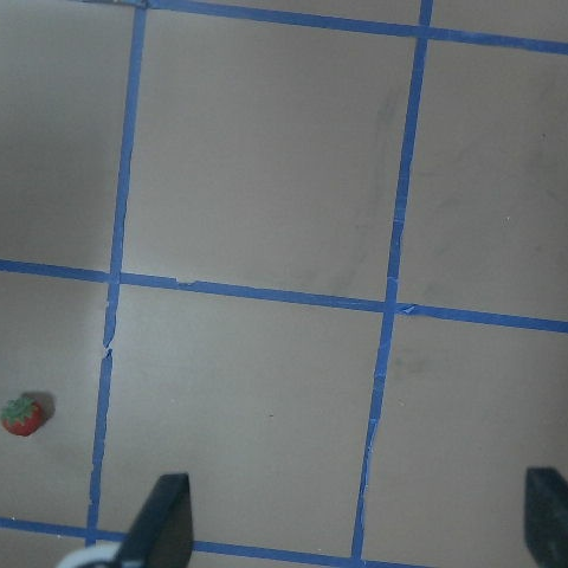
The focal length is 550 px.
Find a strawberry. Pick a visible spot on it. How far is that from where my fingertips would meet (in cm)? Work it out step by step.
Where the fingertips would meet: at (354, 483), depth: about 16.0 cm
Strawberry: at (20, 414), depth: about 46.7 cm
Ahead = object depth - fingertip depth = 46.7 - 16.0 = 30.7 cm
Right of the fingertips: about -26.1 cm
Down from the fingertips: about 5.2 cm
Distance = sqrt(ahead^2 + right^2 + down^2) = sqrt(30.7^2 + (-26.1)^2 + 5.2^2) = 40.6 cm
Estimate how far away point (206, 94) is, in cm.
47.1
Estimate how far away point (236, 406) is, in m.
0.492
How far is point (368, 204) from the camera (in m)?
0.477
